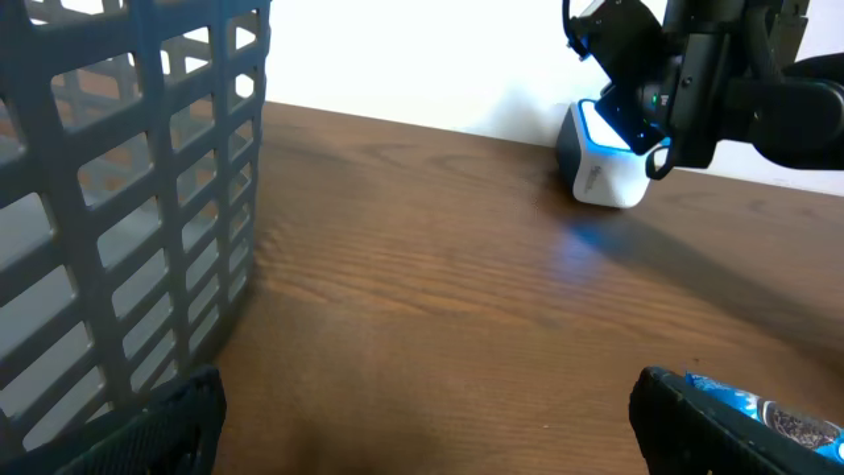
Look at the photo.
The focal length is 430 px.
Pointing the fingers straight at the basket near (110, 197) calls for a shift of 8.9 centimetres left and 3.0 centimetres up.
Pointing the fingers straight at the blue packet calls for a shift of 23.8 centimetres right and 15.0 centimetres down.
The approach-axis offset between the TCP and the blue packet is 11.4 centimetres.
Along the tool axis, the basket sits beyond the tool tip by 4.2 centimetres.
